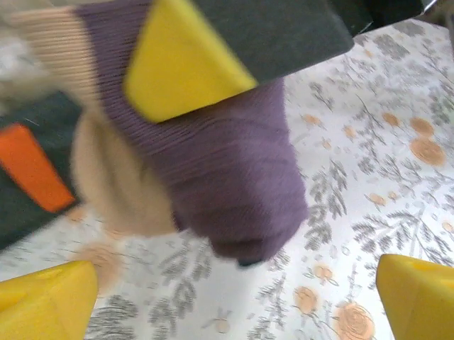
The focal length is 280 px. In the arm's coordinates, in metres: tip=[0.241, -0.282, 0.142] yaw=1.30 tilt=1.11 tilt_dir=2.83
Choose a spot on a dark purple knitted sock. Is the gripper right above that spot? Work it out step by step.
Dark purple knitted sock: at (223, 157)
Going straight down, the gripper lands at: (220, 327)
Gap right in the picture ≈ -0.007 m
Gap up in the picture ≈ 0.027 m
Picture right, in the arm's axes = (cos(yaw), sin(yaw)) = (cos(1.30), sin(1.30)) = (0.267, 0.964)
Picture up, in the arm's axes = (-sin(yaw), cos(yaw)) = (-0.964, 0.267)
Move = gap right × picture right + gap up × picture up = -0.007 × (0.267, 0.964) + 0.027 × (-0.964, 0.267) = (-0.028, 0.000) m
Target = tip + move = (0.241, -0.282) + (-0.028, 0.000) = (0.213, -0.282) m
Distance to move = √((-0.028)² + 0.000²) = 0.028 m
Lined up (within 0.02 m)? 0.028 ≥ 0.02, so no
